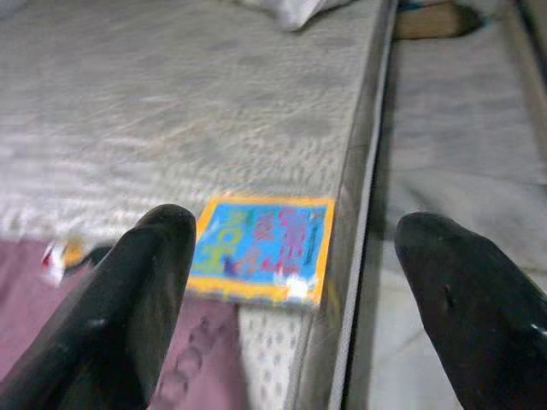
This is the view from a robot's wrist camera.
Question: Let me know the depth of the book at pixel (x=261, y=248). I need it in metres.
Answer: It's roughly 0.433 metres from the lens.

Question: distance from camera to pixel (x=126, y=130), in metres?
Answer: Close to 0.677 metres.

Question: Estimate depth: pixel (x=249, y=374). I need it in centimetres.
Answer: I'd say 35.3 centimetres.

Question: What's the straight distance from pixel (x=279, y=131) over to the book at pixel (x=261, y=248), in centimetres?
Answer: Somewhere around 24.9 centimetres.

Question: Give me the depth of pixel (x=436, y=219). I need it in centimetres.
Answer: About 9.0 centimetres.

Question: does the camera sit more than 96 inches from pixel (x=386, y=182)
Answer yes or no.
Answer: No

